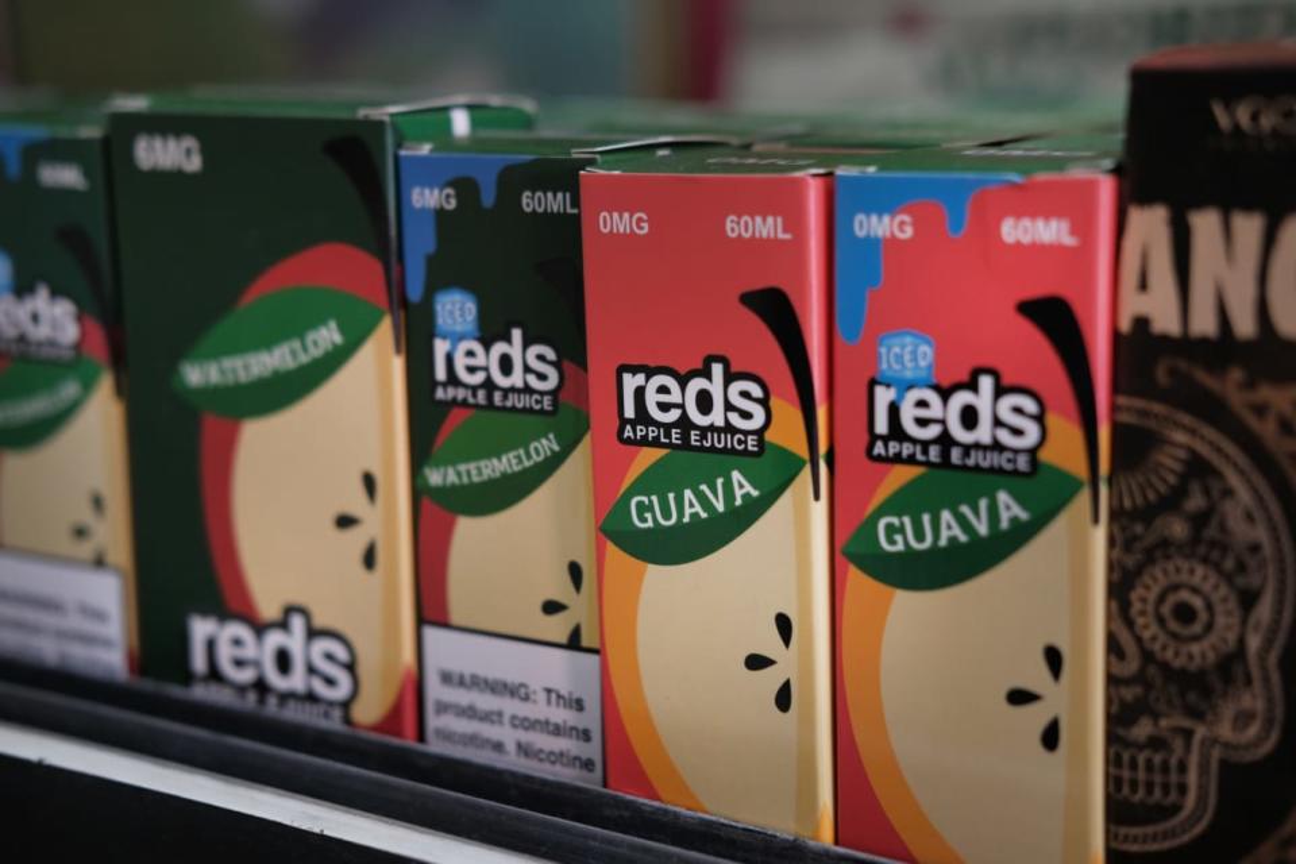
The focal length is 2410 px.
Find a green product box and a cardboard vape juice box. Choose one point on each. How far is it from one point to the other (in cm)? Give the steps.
Green product box: at (272, 394), depth ≈ 47.1 cm
Cardboard vape juice box: at (710, 478), depth ≈ 41.5 cm
Difference across the image ≈ 8.6 cm
Depth difference = 47.1 − 41.5 = 5.6 cm
Total distance = √(difference across the image² + depth difference²) = √(8.6² + 5.6²) = 10.3 cm
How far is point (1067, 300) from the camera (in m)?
0.38
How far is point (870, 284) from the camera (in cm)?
39.5
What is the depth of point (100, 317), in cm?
49.4
